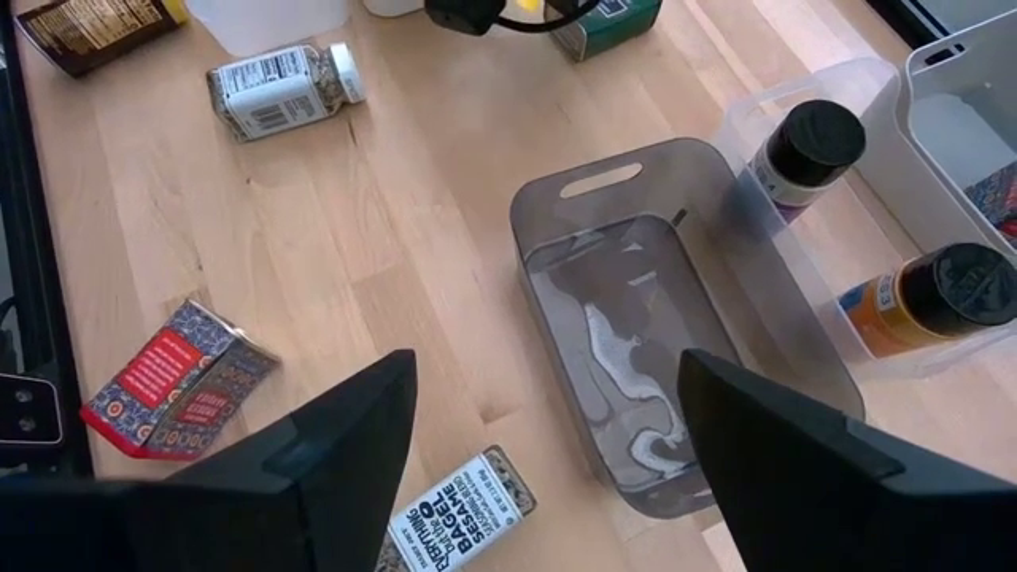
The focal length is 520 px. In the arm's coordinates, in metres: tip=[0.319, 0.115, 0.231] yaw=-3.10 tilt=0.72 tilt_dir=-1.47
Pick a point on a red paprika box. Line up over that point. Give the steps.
Red paprika box: pixel (161, 410)
Where the gripper would land: (540, 446)
Offset right in the picture ≈ -0.202 m
Offset up in the picture ≈ 0.013 m
Picture right, in the arm's axes = (cos(yaw), sin(yaw)) = (cos(-3.10), sin(-3.10)) = (-0.999, -0.042)
Picture up, in the arm's axes = (-sin(yaw), cos(yaw)) = (0.042, -0.999)
Move = offset right × picture right + offset up × picture up = -0.202 × (-0.999, -0.042) + 0.013 × (0.042, -0.999) = (0.202, -0.005) m
New position = tip + move = (0.319, 0.115) + (0.202, -0.005) = (0.521, 0.110) m
Distance to move = √(0.202² + (-0.005)²) = 0.202 m
Lined up already (within 0.02 m)? 0.202 ≥ 0.02, so no
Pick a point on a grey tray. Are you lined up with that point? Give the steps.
Grey tray: pixel (658, 278)
Where the gripper would land: (540, 446)
Offset right in the picture ≈ 0.089 m
Offset up in the picture ≈ 0.116 m
Picture right, in the arm's axes = (cos(yaw), sin(yaw)) = (cos(-3.10), sin(-3.10)) = (-0.999, -0.042)
Picture up, in the arm's axes = (-sin(yaw), cos(yaw)) = (0.042, -0.999)
Move = offset right × picture right + offset up × picture up = 0.089 × (-0.999, -0.042) + 0.116 × (0.042, -0.999) = (-0.084, -0.120) m
New position = tip + move = (0.319, 0.115) + (-0.084, -0.120) = (0.235, -0.005) m
Distance to move = √((-0.084)² + (-0.120)²) = 0.146 m
Lined up (within 0.02 m)? 0.146 ≥ 0.02, so no
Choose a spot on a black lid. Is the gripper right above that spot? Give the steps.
Black lid: pixel (817, 142)
Where the gripper would land: (540, 446)
Offset right in the picture ≈ 0.153 m
Offset up in the picture ≈ 0.152 m
Picture right, in the arm's axes = (cos(yaw), sin(yaw)) = (cos(-3.10), sin(-3.10)) = (-0.999, -0.042)
Picture up, in the arm's axes = (-sin(yaw), cos(yaw)) = (0.042, -0.999)
Move = offset right × picture right + offset up × picture up = 0.153 × (-0.999, -0.042) + 0.152 × (0.042, -0.999) = (-0.146, -0.158) m
New position = tip + move = (0.319, 0.115) + (-0.146, -0.158) = (0.173, -0.043) m
Distance to move = √((-0.146)² + (-0.158)²) = 0.215 m
Lined up (within 0.02 m)? 0.215 ≥ 0.02, so no
